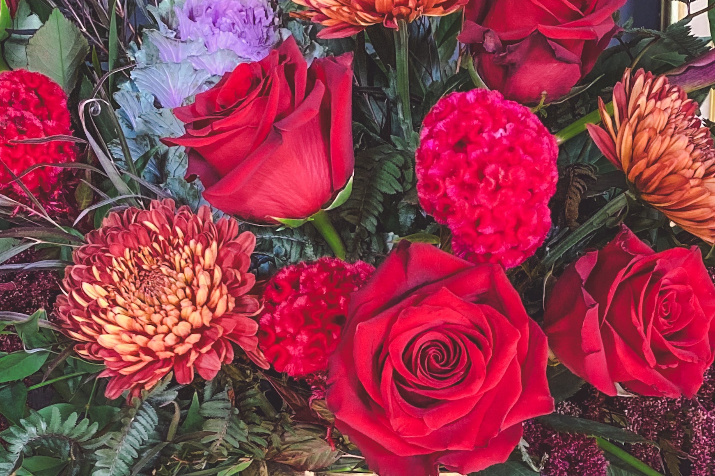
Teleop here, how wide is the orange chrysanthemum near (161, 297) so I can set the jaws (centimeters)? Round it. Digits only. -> 10
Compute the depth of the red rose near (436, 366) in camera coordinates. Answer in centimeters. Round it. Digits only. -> 69
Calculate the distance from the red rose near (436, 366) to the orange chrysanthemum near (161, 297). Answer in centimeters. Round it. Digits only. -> 14
